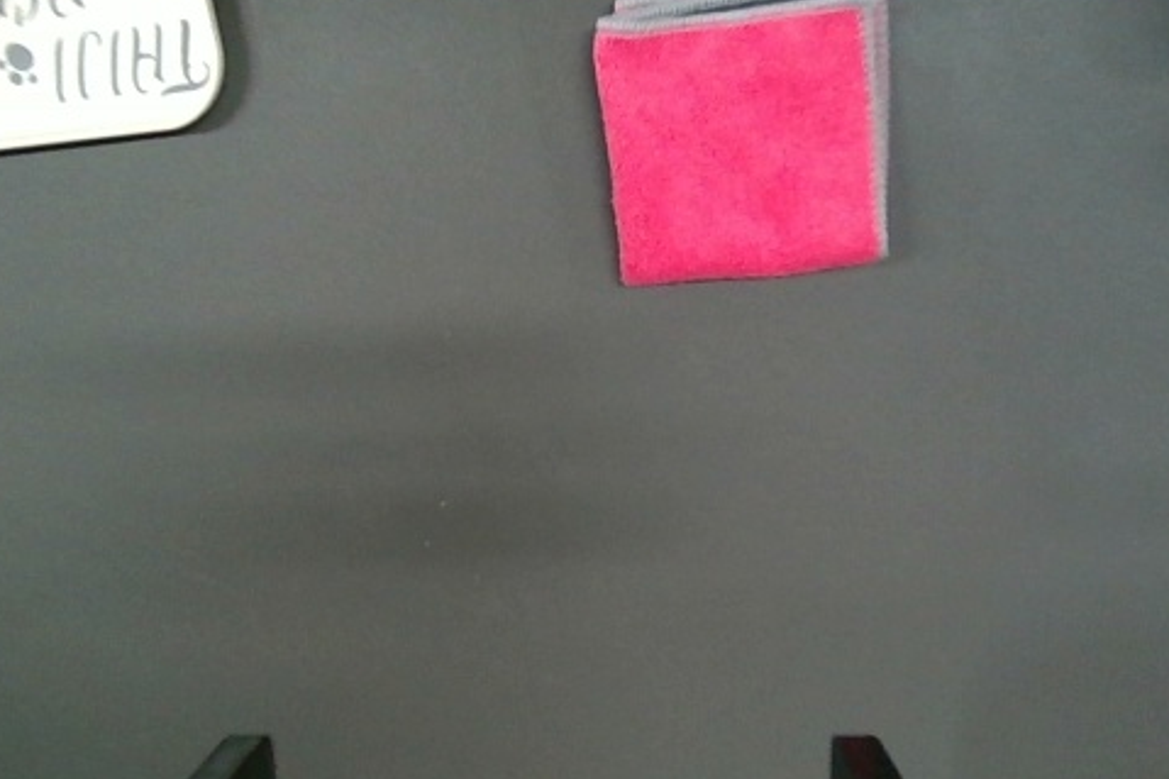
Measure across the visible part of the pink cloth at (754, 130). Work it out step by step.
Actual span ≈ 12.1 cm
Opposite edges: (609, 147), (888, 115)
Span in the image = √((888 − 609)² + (147 − 115)²) = 281 px
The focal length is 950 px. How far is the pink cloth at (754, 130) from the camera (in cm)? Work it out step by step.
Depth = focal length × actual span / span in the image = 950 × 12.1 / 281 = 40.9 cm
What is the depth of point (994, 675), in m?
0.499
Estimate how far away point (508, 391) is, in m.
0.479
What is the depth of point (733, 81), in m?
0.404
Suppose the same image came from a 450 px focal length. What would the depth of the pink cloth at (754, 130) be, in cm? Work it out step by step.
Depth = focal length × actual span / span in the image = 450 × 12.1 / 281 = 19.4 cm
